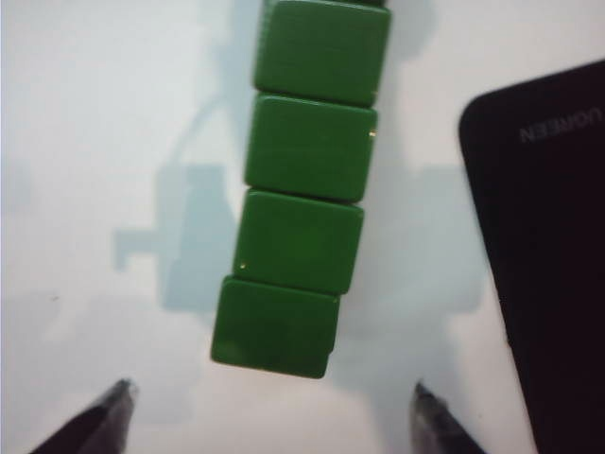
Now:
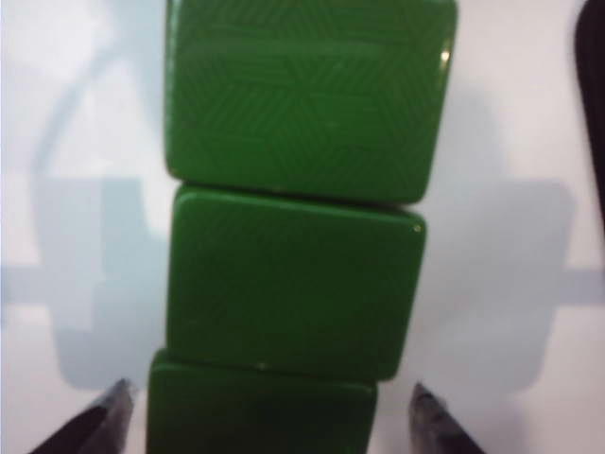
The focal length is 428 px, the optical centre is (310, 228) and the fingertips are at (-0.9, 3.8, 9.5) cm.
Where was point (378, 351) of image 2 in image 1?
[339, 277]
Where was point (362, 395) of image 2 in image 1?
[331, 302]
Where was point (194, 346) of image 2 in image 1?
[248, 270]
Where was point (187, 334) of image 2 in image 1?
[245, 263]
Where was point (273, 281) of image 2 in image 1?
[289, 237]
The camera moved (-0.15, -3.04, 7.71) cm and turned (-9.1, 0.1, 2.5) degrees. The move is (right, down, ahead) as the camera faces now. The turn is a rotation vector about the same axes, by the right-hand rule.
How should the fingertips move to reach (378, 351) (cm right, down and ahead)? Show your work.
In image 1: (339, 277)
Lens distortion: small
Without the rotation = (339, 277) rotated by (9.1, -0.1, -2.5) degrees = (339, 208)
Shift in y = 208 - 351 = -143 px
Pixels from centre = 208 - 228 = -20 px
Depth = (focal length * move down - pixels from centre * move ahead) / shift = (428 * (-3.04) - (-20) * 7.71) / (-143) = (-1301.12 - (-154.2)) / (-143) = -1146.92 / (-143) = 8.0 cm
Right of the camera = (x - centre x) * depth / focal length = (378 - 310) * 8.0 / 428 = 1.3 cm
Down from the camera = (y - centre y) * depth / focal length = (351 - 228) * 8.0 / 428 = 2.3 cm
From the fingertips = (right, down, depth) - fingertips = (1.3, 2.3, 8.0) - (-0.9, 3.8, 9.5) = (2.2, -1.5, -1.5) cm
Between the fingers? no
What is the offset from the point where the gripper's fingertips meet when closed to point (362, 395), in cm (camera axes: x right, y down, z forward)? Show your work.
In image 1: (331, 302)
Lens distortion: small
Without the rotation = (331, 302) rotated by (9.1, -0.1, -2.5) degrees = (332, 232)
Shift in y = 232 - 395 = -163 px
Pixels from centre = 232 - 228 = 4 px
Depth = (focal length * move down - pixels from centre * move ahead) / shift = (428 * (-3.04) - 4 * 7.71) / (-163) = (-1301.12 - 30.84) / (-163) = -1331.96 / (-163) = 8.2 cm
Right of the camera = (x - centre x) * depth / focal length = (362 - 310) * 8.2 / 428 = 1.0 cm
Down from the camera = (y - centre y) * depth / focal length = (395 - 228) * 8.2 / 428 = 3.2 cm
From the fingertips = (right, down, depth) - fingertips = (1.0, 3.2, 8.2) - (-0.9, 3.8, 9.5) = (1.9, -0.6, -1.3) cm
Between the fingers? maybe
